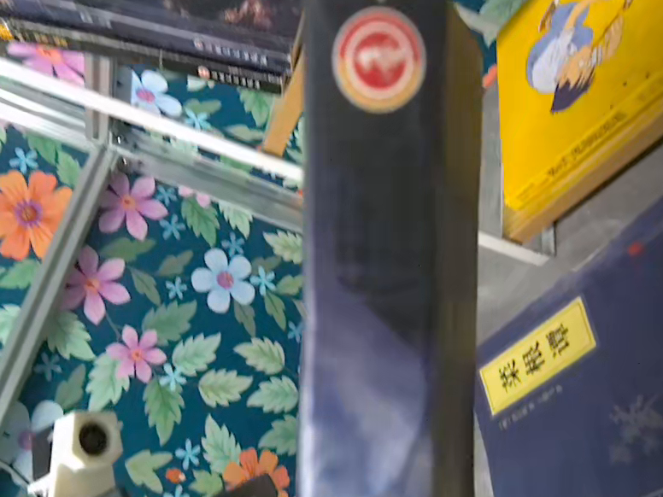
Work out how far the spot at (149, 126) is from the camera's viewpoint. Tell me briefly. Around 341 mm.
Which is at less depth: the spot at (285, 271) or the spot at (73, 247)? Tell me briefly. It looks like the spot at (73, 247) is nearer.
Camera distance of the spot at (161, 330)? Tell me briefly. Looks like 769 mm.
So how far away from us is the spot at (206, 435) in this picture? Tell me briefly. I'd say 734 mm.
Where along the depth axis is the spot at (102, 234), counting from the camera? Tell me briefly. Roughly 793 mm.
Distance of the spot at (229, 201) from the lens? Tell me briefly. The spot at (229, 201) sits about 862 mm away.
